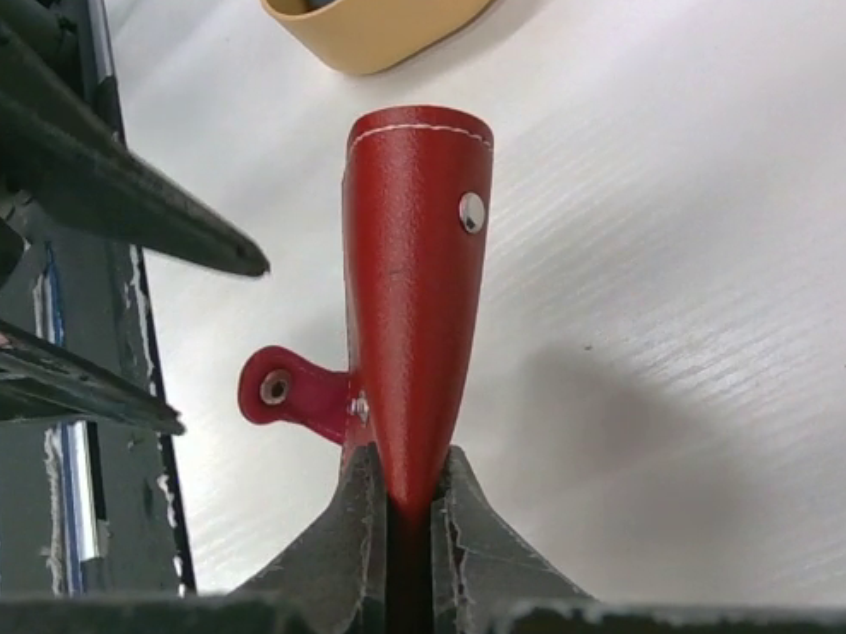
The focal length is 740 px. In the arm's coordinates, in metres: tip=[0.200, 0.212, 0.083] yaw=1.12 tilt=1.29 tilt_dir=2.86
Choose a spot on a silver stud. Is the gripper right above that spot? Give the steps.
Silver stud: at (472, 207)
Where the gripper would land: (553, 514)
Offset right in the picture ≈ 0.029 m (measured in the arm's xy plane; from this camera angle, the point appears left of the landing spot)
Offset up in the picture ≈ 0.034 m
Picture right, in the arm's axes = (cos(yaw), sin(yaw)) = (cos(1.12), sin(1.12)) = (0.436, 0.900)
Picture up, in the arm's axes = (-sin(yaw), cos(yaw)) = (-0.900, 0.436)
Move = offset right × picture right + offset up × picture up = 0.029 × (0.436, 0.900) + 0.034 × (-0.900, 0.436) = (-0.018, 0.041) m
New position = tip + move = (0.200, 0.212) + (-0.018, 0.041) = (0.182, 0.253) m
Distance to move = √((-0.018)² + 0.041²) = 0.045 m
Lined up (within 0.02 m)? 0.045 ≥ 0.02, so no
